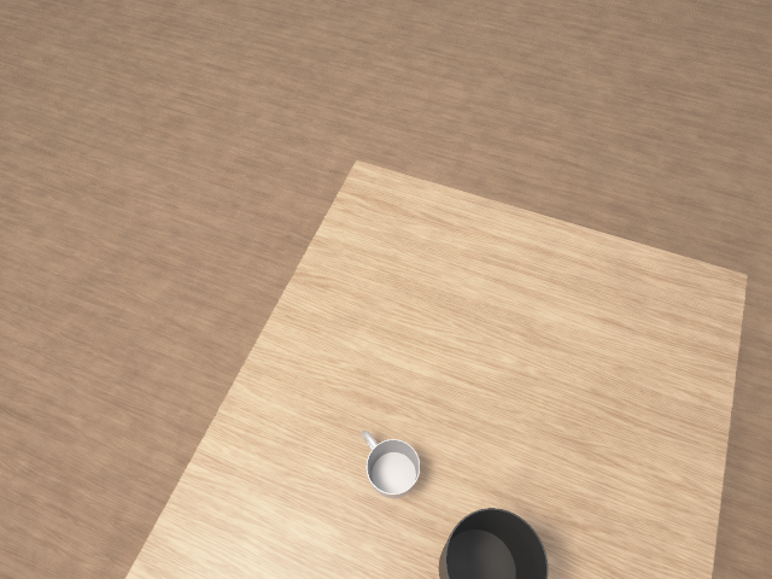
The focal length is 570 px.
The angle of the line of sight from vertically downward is 29 degrees.
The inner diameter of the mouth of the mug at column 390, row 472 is 7.0 centimetres.
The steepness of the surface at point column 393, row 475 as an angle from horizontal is 0 degrees.
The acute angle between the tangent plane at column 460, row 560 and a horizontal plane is 0 degrees.
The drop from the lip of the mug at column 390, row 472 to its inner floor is 5.8 centimetres.
